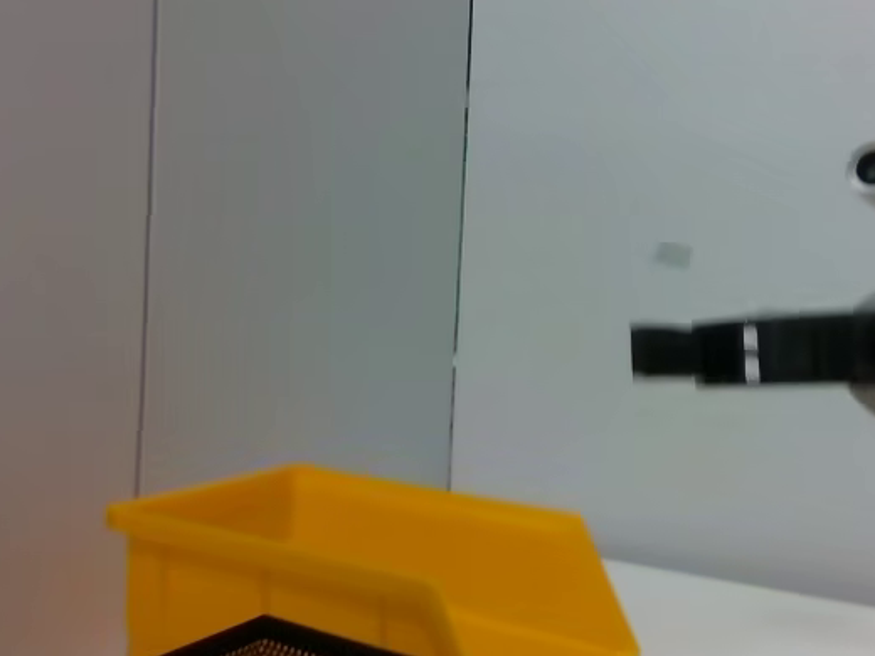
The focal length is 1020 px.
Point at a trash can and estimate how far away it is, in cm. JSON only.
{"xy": [443, 557], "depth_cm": 55.0}
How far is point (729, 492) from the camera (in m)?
0.880
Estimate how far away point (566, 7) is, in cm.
92.5
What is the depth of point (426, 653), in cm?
40.5
